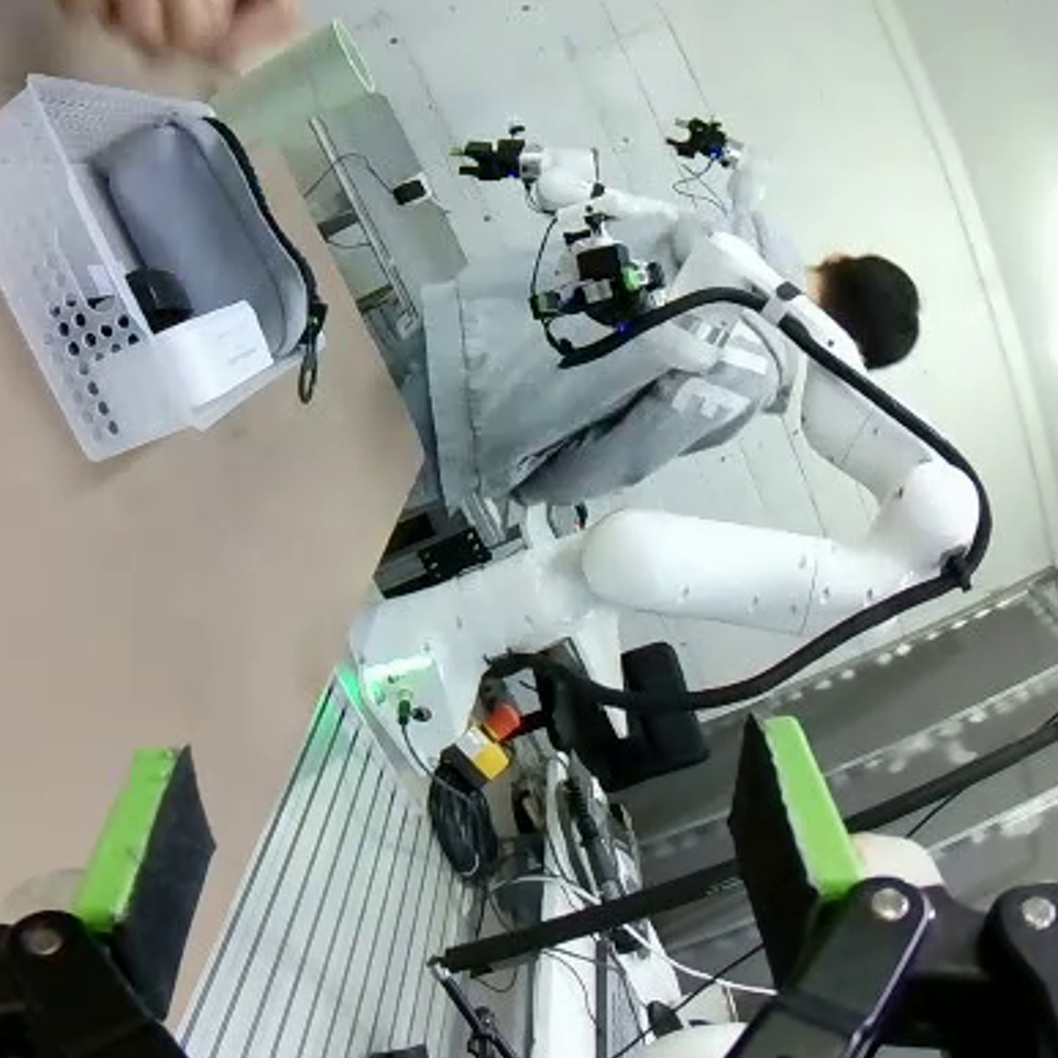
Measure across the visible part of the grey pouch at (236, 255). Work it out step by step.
True span ≈ 8.4 cm
Edges: (178, 288), (281, 231)
Apparent span = √((281 − 178)² + (288 − 231)²) = 118 px
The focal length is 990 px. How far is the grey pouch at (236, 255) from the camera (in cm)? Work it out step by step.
Distance = focal length × true span ÷ apparent span = 990 × 8.4 ÷ 118 = 70.5 cm
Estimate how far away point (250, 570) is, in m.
0.66
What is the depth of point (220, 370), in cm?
56.7
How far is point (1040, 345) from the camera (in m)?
2.58
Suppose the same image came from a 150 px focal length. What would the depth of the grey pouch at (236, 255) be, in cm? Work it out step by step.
Distance = focal length × true span ÷ apparent span = 150 × 8.4 ÷ 118 = 10.7 cm
